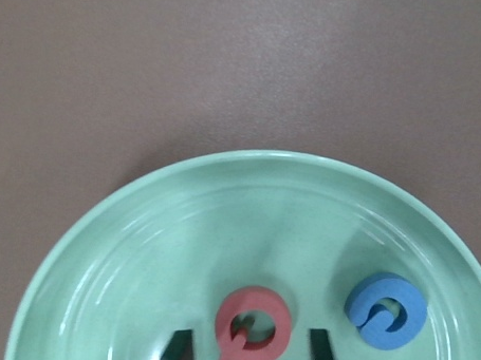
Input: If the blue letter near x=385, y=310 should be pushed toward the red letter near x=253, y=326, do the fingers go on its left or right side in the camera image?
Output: Right.
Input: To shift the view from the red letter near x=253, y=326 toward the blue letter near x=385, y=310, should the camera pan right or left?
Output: Right.
